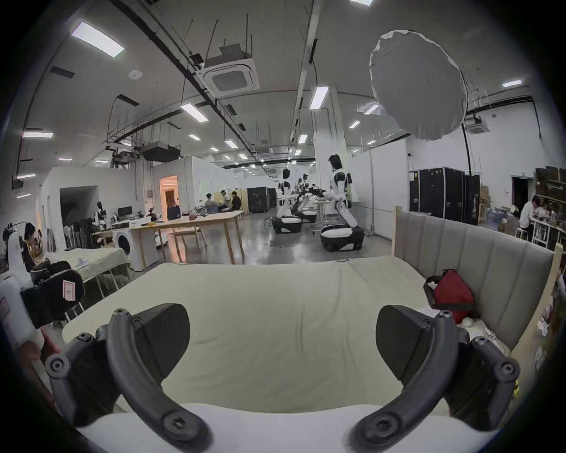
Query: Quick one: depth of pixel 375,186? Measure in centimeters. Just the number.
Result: 294.3
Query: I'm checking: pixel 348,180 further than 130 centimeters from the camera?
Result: Yes.
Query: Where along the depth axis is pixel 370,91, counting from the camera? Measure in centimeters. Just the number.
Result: 456.5
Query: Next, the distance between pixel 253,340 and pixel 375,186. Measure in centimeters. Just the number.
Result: 334.0
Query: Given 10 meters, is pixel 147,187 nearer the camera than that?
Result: Yes.
